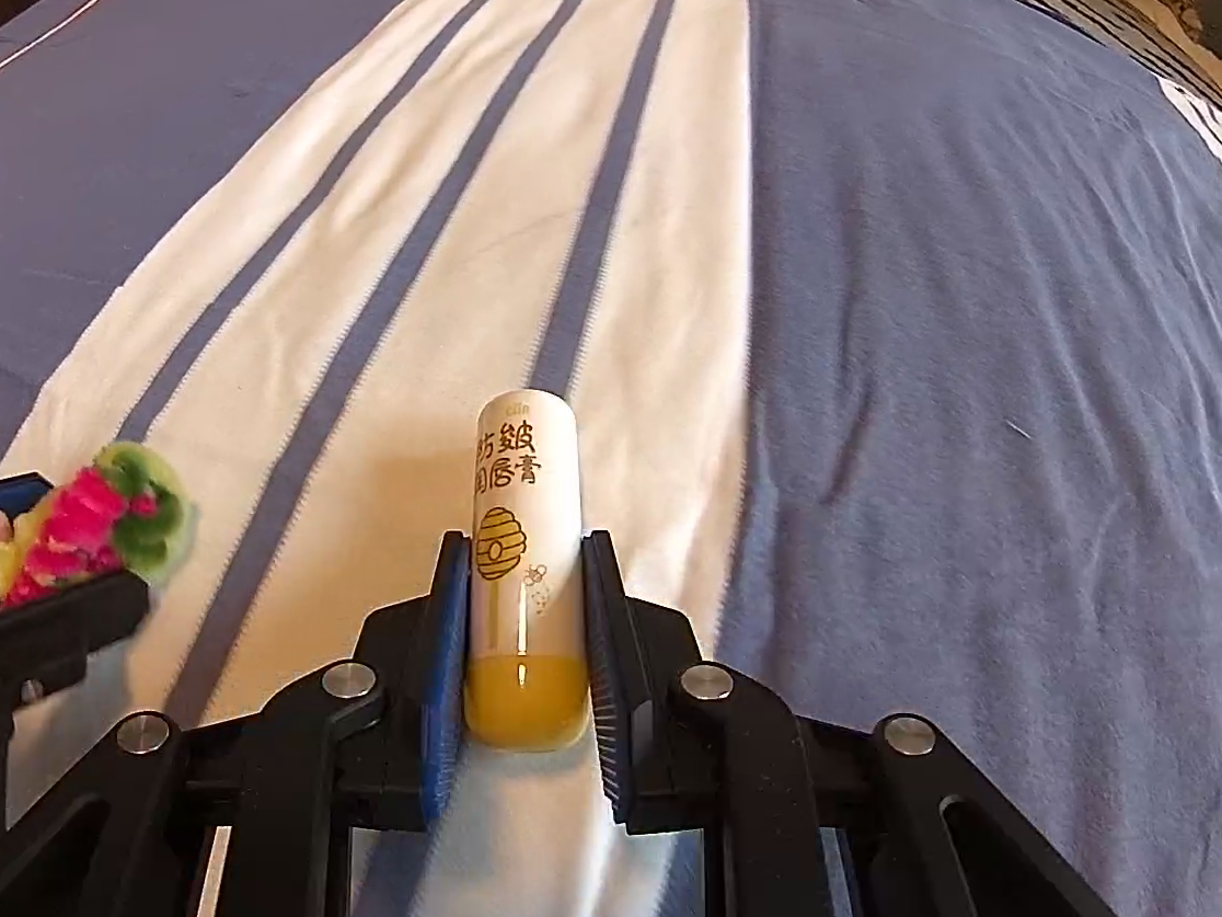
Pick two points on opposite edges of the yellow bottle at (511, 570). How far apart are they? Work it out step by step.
True size ~ 1.8 cm
Edge pixels: (473, 570), (579, 570)
Size in the image = 579 - 473 = 106 px
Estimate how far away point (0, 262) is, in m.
0.217
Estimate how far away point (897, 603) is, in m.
0.120
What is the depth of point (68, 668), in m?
0.101
